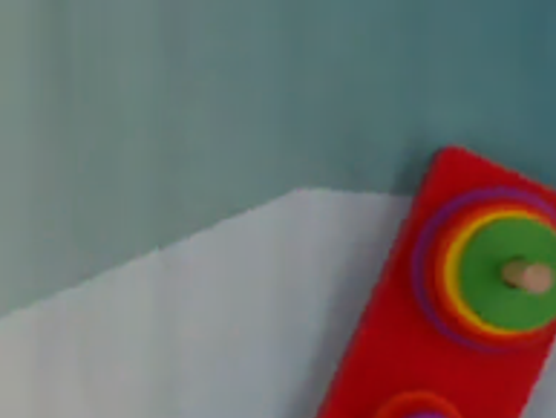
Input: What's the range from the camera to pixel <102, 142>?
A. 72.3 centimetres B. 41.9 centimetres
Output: B.
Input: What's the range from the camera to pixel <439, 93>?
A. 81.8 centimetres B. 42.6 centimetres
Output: B.
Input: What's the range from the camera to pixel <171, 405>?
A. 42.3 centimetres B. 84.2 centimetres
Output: A.
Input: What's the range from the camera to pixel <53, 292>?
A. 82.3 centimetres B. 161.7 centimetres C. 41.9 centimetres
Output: C.
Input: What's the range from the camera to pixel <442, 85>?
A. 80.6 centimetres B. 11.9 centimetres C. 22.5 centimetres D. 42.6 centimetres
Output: D.
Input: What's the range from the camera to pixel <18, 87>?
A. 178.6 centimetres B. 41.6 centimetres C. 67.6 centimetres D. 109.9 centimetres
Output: B.
